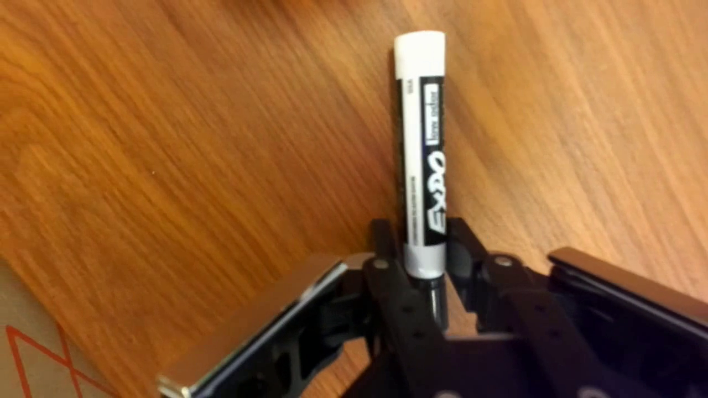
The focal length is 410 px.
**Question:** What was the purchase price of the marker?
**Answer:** The photo cannot show that.

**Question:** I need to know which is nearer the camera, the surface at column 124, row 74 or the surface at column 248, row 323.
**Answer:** the surface at column 248, row 323

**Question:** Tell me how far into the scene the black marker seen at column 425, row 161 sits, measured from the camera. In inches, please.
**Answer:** approx. 6 inches

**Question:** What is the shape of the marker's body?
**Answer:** A long, slender cylinder.

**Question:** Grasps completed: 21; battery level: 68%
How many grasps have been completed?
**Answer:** 21 grasps.

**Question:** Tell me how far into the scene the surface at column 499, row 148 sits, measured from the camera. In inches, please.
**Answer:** approx. 7 inches

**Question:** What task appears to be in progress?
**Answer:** The gripper appears to be grasping or releasing a marker on a wooden surface.

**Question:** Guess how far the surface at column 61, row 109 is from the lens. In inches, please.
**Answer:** approx. 6 inches

